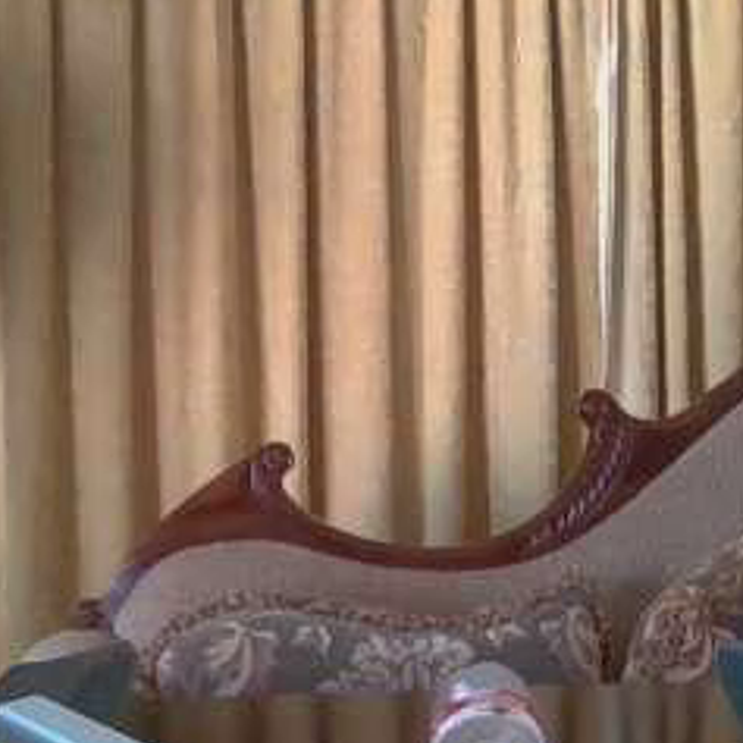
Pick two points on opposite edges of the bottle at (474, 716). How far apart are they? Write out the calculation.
True size ≈ 6.0 cm
Endpoints: (434, 716), (534, 716)
Size in the image = 534 - 434 = 100 px
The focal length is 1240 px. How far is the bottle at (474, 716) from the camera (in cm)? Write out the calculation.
Distance from the camera = focal length × true size / size in the image = 1240 × 6.0 / 100 = 74.4 cm
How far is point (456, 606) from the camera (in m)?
1.99
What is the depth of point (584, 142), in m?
2.66
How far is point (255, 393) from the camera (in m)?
2.67
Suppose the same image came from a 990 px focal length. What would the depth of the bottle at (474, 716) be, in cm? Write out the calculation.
Distance from the camera = focal length × true size / size in the image = 990 × 6.0 / 100 = 59.4 cm
